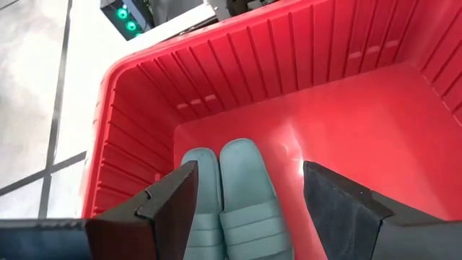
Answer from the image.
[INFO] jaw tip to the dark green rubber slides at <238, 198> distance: 29.2 cm.
